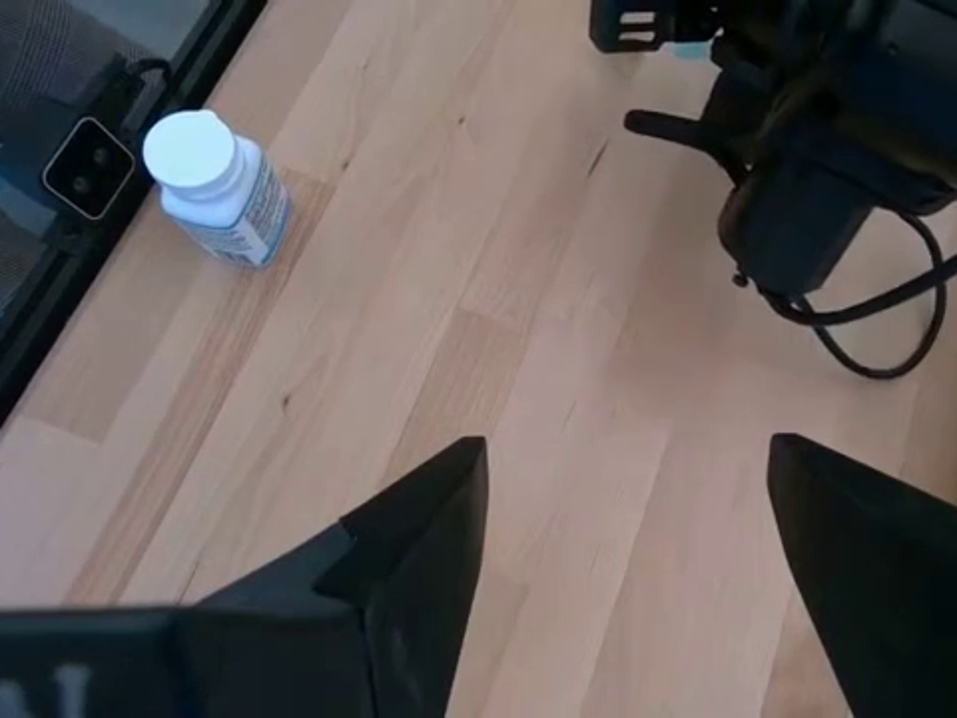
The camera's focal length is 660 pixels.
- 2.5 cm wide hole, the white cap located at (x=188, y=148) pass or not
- no
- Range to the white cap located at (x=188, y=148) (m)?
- ~0.299 m
